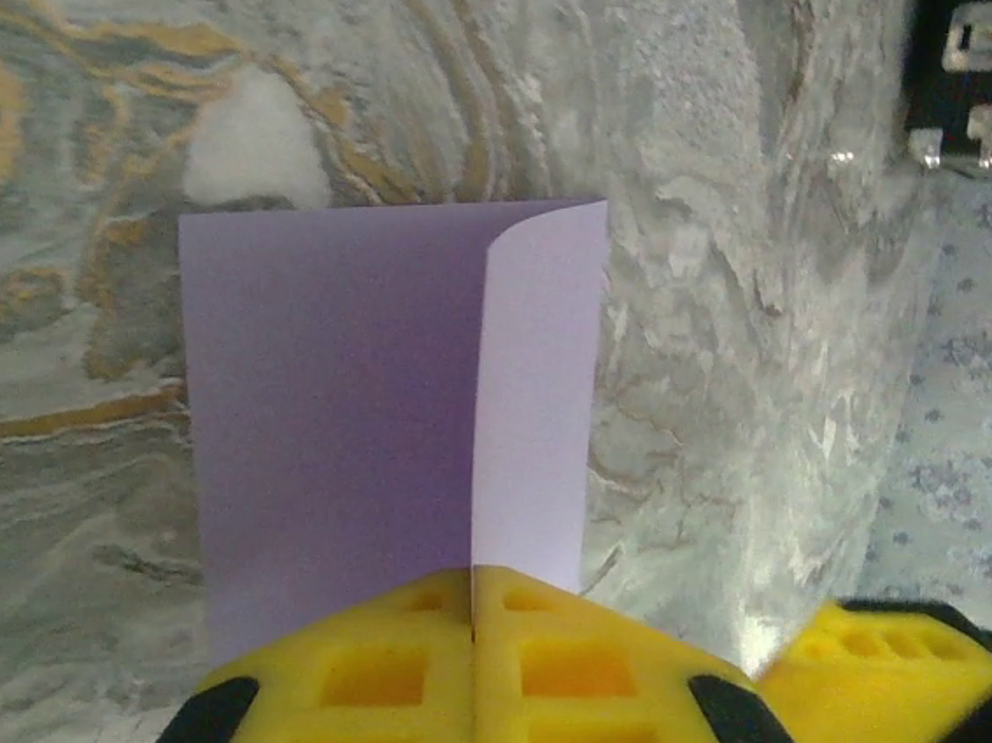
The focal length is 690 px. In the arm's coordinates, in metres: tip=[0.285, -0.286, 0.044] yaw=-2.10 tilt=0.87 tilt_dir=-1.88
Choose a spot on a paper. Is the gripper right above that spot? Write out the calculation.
Paper: pixel (389, 360)
Spot straight below the gripper: (388, 562)
Error right in the picture: about -0.002 m
Error up in the picture: about 0.033 m
Picture right, in the arm's axes = (cos(yaw), sin(yaw)) = (cos(-2.10), sin(-2.10)) = (-0.505, -0.863)
Picture up, in the arm's axes = (-sin(yaw), cos(yaw)) = (0.863, -0.505)
Move = error right * picture right + error up * picture up = -0.002 * (-0.505, -0.863) + 0.033 * (0.863, -0.505) = (0.029, -0.015) m
Target = tip + move = (0.285, -0.286) + (0.029, -0.015) = (0.314, -0.301) m
Distance to move = sqrt(0.029^2 + (-0.015)^2) = 0.033 m
Lined up (within 0.02 m)? 0.033 >= 0.02, so no
